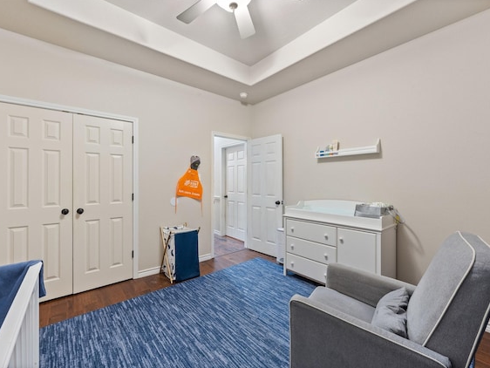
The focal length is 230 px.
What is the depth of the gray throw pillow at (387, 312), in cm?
124.9
